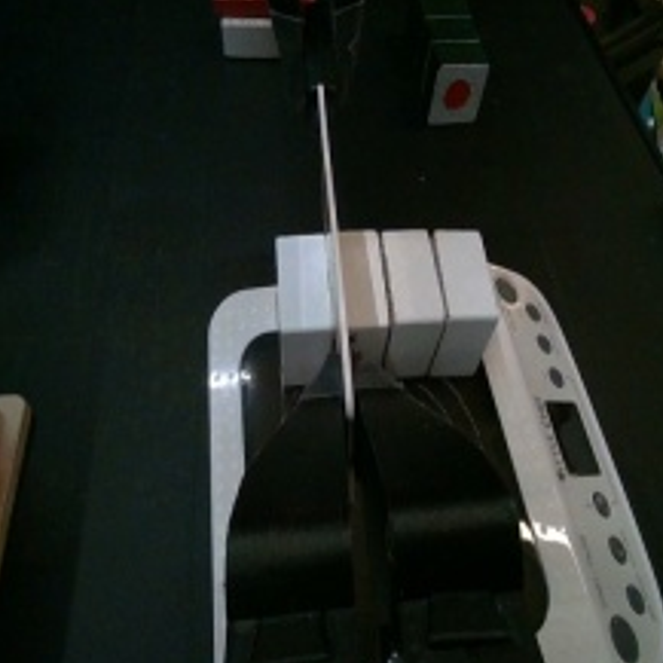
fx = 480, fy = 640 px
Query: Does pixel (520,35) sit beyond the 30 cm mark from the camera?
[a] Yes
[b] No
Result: a
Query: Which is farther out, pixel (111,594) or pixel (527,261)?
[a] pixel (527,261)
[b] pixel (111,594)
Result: a
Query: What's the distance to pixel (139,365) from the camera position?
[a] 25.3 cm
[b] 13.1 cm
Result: a
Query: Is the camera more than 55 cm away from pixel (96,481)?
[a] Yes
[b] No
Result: b
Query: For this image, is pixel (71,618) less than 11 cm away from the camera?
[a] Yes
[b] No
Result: b
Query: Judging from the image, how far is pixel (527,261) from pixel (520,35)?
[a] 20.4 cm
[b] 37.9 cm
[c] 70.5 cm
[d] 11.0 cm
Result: a
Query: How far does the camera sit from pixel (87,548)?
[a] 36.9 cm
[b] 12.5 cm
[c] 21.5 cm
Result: c
